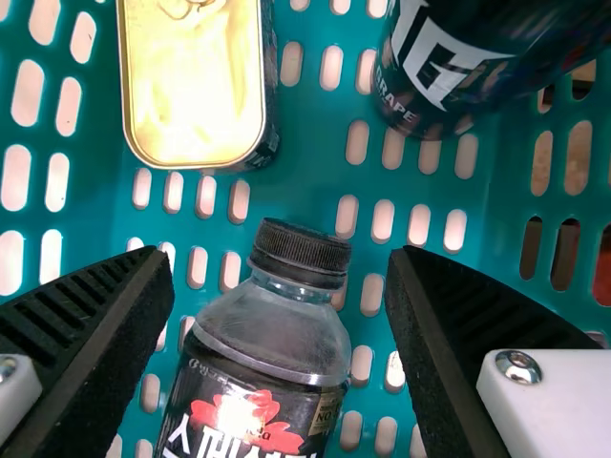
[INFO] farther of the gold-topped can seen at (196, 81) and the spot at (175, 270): The spot at (175, 270)
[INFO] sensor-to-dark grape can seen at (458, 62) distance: 9.2 cm
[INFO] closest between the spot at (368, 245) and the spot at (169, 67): The spot at (169, 67)
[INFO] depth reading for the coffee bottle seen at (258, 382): 12.4 cm
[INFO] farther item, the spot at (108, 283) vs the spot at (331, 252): The spot at (331, 252)
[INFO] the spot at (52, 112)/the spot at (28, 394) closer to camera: The spot at (28, 394)
